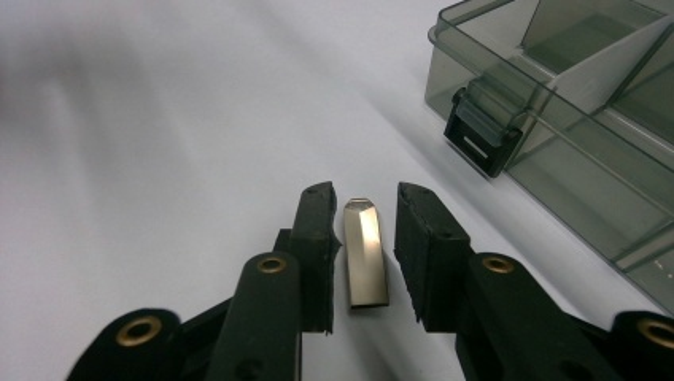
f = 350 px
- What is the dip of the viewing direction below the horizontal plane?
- 56°
